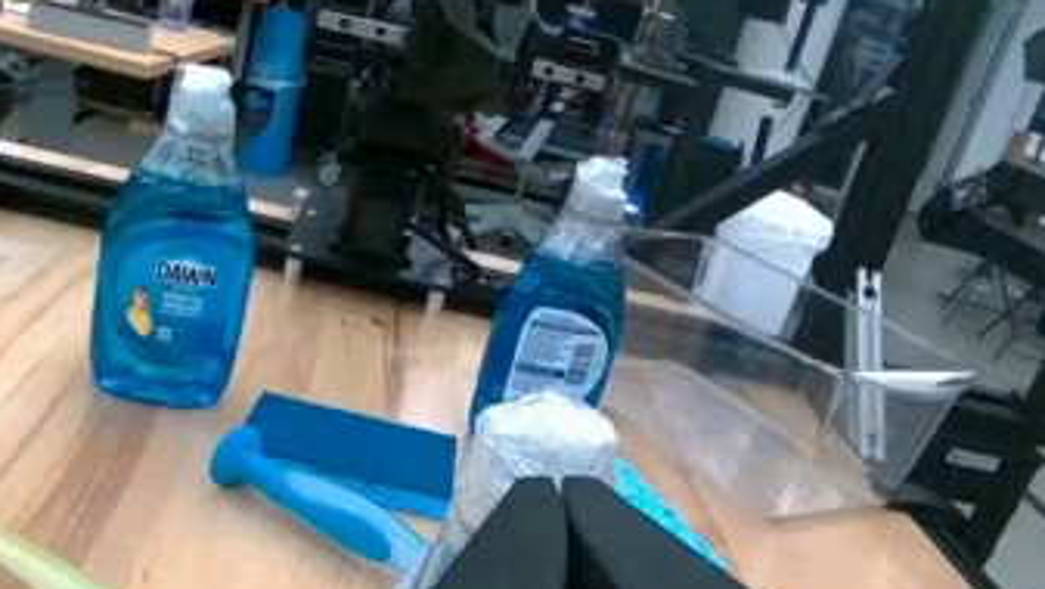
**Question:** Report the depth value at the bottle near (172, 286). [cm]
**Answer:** Roughly 48.6 centimeters.

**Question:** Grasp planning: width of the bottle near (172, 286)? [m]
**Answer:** Roughly 0.068 meters.

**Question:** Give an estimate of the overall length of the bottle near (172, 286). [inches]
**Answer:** Roughly 6.5 inches.

